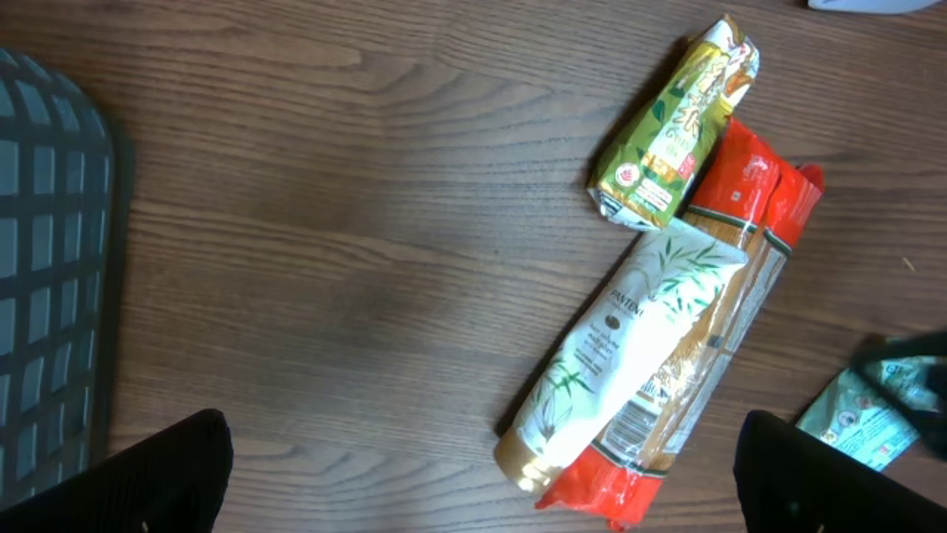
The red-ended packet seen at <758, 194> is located 29 centimetres from the end effector's fingertips.
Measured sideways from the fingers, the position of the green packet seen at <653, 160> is 11 centimetres to the right.
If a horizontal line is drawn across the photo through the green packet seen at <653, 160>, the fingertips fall below it.
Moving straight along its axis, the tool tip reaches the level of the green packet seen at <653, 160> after 23 centimetres.
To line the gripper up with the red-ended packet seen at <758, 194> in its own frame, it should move 18 centimetres to the right and 2 centimetres down.
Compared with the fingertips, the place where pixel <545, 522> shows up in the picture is lower.
